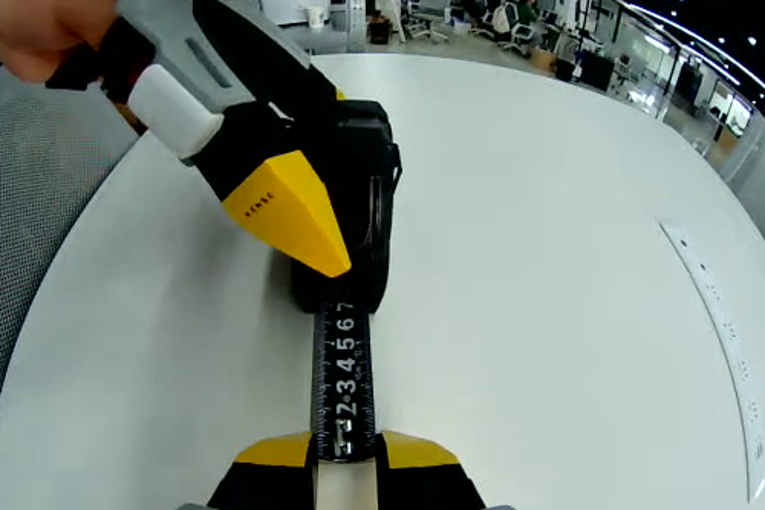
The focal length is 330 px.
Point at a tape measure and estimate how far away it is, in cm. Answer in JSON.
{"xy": [343, 414], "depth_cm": 11.6}
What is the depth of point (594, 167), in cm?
25.2
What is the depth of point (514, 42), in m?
3.335
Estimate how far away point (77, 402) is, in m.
0.133
